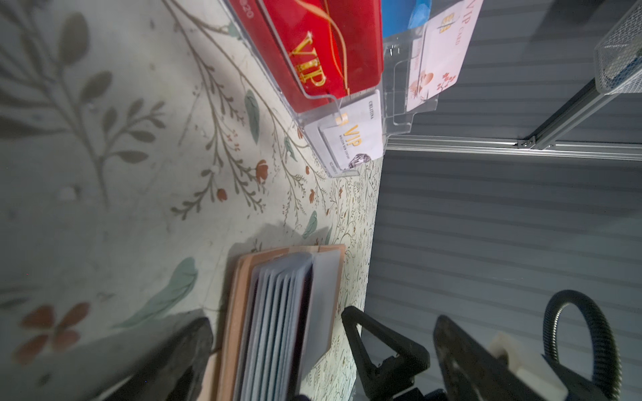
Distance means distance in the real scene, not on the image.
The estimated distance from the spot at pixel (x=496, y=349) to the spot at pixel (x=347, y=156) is 16.2 cm.
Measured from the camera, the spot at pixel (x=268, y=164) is 12.8 cm away.
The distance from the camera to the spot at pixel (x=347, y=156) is 20.9 cm.
